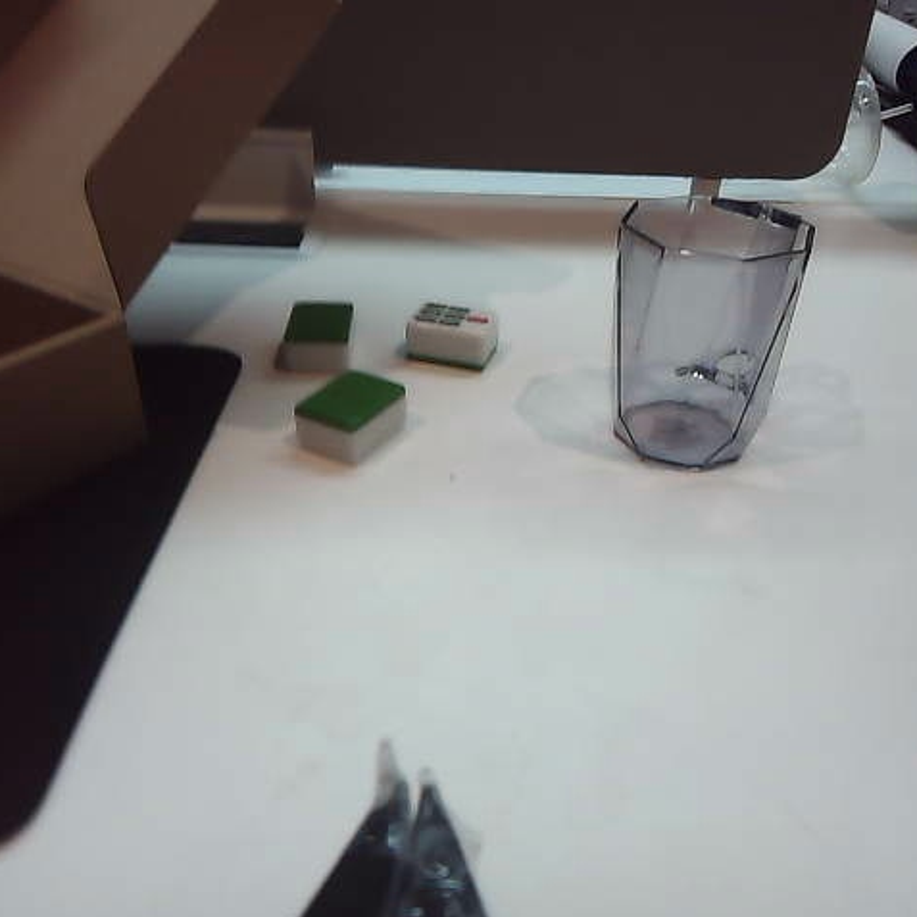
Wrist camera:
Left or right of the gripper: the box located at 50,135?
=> Left, no doubt.
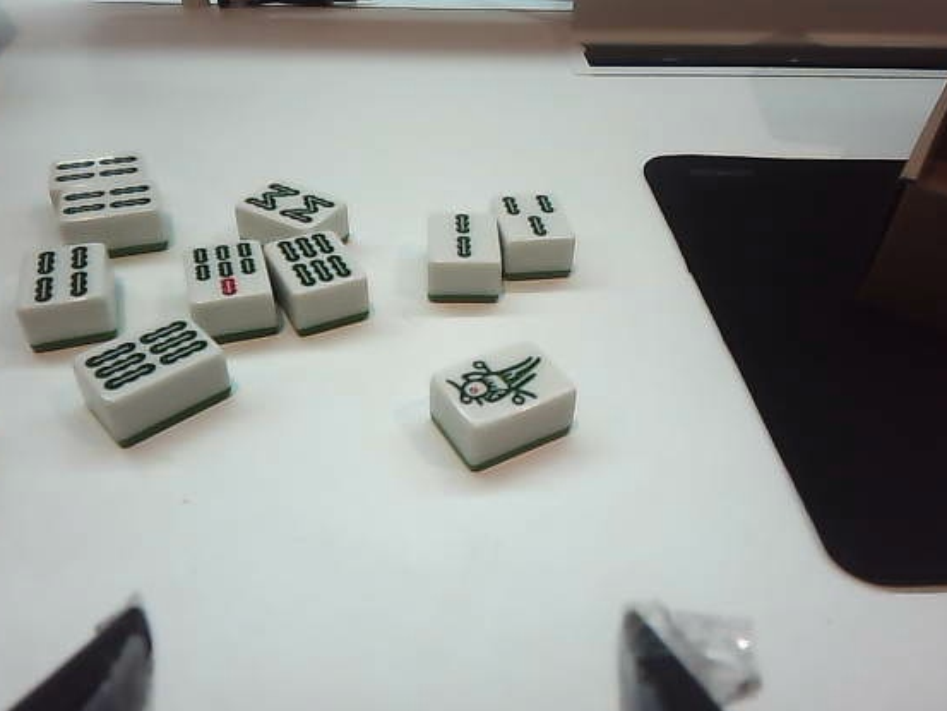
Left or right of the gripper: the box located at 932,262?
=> Right, no doubt.
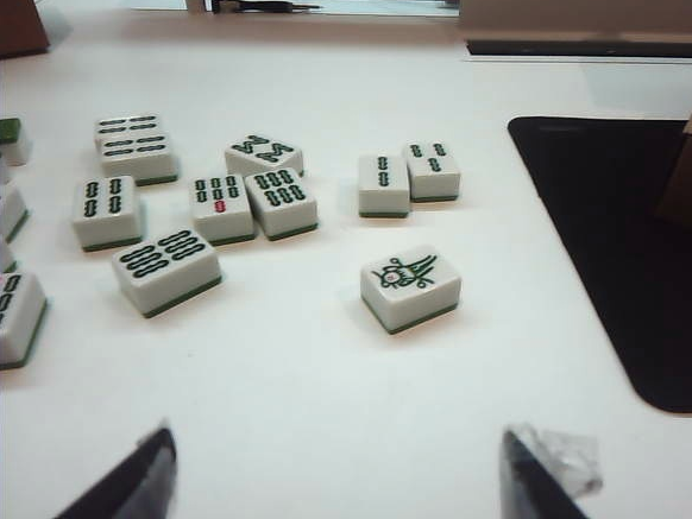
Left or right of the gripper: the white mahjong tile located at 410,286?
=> Right, no doubt.
